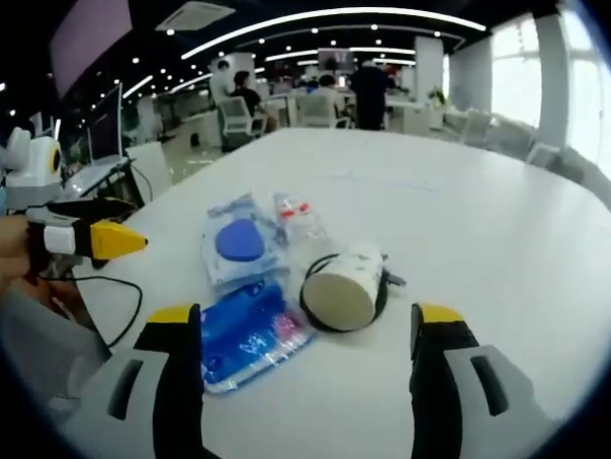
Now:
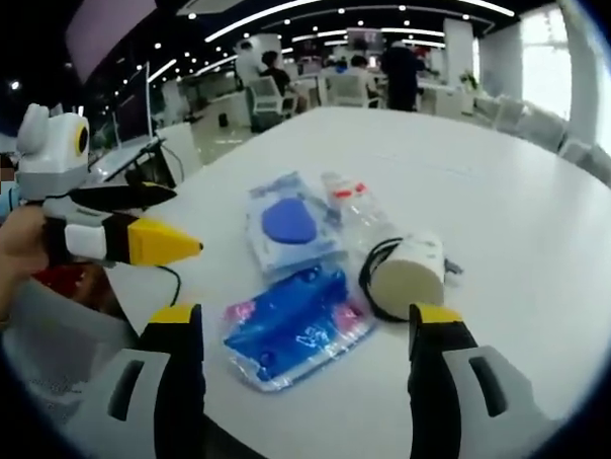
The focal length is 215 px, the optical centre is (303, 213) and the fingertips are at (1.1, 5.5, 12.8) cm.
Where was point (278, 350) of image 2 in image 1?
[225, 355]
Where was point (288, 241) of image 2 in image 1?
[238, 259]
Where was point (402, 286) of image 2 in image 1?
[328, 298]
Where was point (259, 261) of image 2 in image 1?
[210, 277]
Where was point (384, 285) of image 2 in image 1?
[315, 297]
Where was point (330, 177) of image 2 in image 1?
[280, 198]
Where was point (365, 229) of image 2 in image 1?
[308, 246]
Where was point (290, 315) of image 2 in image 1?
[235, 325]
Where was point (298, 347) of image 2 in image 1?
[242, 353]
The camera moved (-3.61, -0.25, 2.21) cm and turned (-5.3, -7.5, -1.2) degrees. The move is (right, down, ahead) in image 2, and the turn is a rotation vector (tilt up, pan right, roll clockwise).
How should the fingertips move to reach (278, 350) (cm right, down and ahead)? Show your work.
In image 1: (225, 355)
Lens distortion: too large to triangulate
Depth ≈ 17.3 cm
Right of the camera ≈ -2.4 cm
Down from the camera ≈ 12.9 cm
From the fingertips = (right, down, depth) − fingertips = (-2.4, 12.9, 17.3) − (1.1, 5.5, 12.8) = (-3.5, 7.4, 4.5) cm
Between the fingers? no
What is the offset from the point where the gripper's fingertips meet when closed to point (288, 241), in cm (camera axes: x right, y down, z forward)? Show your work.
In image 1: (238, 259)
Lens distortion: too large to triangulate
Depth ≈ 29.0 cm
Right of the camera = (x − centre x) × depth / focal length = (288 − 303) × 29.0 / 215 = -2.0 cm
Down from the camera = (y − centre y) × depth / focal length = (241 − 213) × 29.0 / 215 = 3.8 cm
From the fingertips = (right, down, depth) − fingertips = (-2.0, 3.8, 29.0) − (1.1, 5.5, 12.8) = (-3.1, -1.7, 16.2) cm
Between the fingers? no
